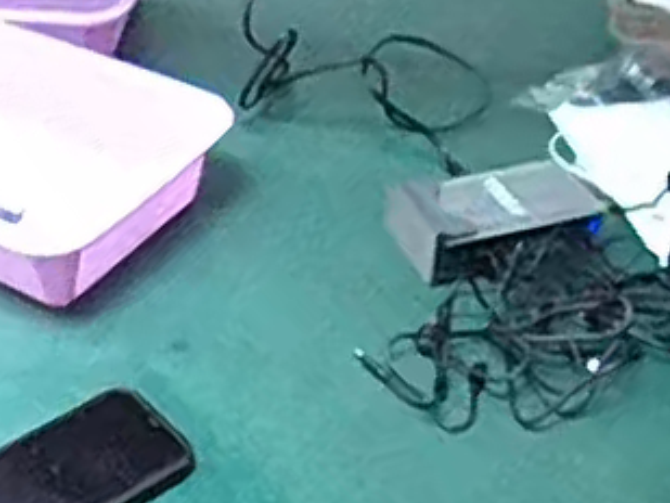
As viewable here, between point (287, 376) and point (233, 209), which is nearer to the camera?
point (287, 376)

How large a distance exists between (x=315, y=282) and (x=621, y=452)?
22.0 cm

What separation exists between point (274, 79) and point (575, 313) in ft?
1.133

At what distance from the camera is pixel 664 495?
73.5 cm

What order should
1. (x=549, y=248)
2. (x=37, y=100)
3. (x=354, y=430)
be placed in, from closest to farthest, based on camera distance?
(x=354, y=430)
(x=549, y=248)
(x=37, y=100)

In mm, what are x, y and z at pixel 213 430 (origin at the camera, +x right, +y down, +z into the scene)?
(-73, 108, 750)

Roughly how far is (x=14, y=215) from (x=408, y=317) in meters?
0.304

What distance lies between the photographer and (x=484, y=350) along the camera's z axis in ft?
2.636

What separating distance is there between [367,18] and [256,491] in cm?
63.9

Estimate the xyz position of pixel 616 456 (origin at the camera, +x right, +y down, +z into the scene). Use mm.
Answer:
(161, 118, 754)

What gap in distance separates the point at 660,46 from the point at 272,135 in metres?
0.321

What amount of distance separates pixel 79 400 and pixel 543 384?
285 millimetres

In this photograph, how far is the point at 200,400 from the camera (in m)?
0.767

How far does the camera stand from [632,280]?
0.850 metres

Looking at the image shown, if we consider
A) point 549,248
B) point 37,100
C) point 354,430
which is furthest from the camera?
point 37,100

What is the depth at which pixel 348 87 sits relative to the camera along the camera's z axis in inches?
40.03

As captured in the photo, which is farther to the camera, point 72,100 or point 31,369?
point 72,100

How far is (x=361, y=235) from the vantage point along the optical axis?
88.3 cm

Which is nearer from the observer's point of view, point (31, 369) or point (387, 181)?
point (31, 369)

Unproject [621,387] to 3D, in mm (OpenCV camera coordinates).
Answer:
(173, 82, 796)

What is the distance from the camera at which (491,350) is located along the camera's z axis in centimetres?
80.4

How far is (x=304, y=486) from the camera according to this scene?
729 mm

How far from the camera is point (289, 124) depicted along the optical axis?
3.296 ft
